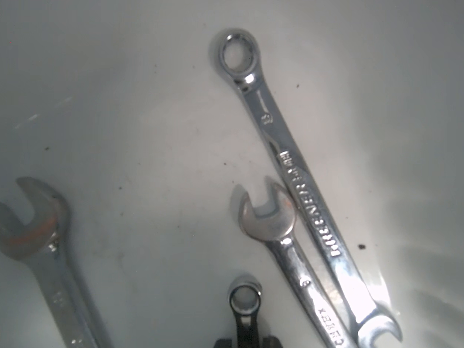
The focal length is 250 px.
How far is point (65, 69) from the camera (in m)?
0.08
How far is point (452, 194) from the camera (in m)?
0.09
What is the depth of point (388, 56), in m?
0.08
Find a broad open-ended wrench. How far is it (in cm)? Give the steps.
Pixel: (374, 320)
Edge pixels: (226, 32), (378, 336)
Span in the image = √((378 − 226)² + (336 − 32)²) = 340 px
Actual span ≈ 11.3 cm
Distance = focal length × actual span ÷ span in the image = 250 × 11.3 ÷ 340 = 8.3 cm
